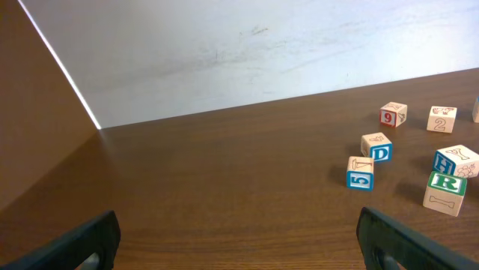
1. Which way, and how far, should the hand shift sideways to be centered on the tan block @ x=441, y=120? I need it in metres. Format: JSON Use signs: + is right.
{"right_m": 0.304}
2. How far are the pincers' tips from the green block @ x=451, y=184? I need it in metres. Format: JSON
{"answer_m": 0.276}
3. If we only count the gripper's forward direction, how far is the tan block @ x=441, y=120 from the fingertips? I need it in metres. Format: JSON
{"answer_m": 0.265}
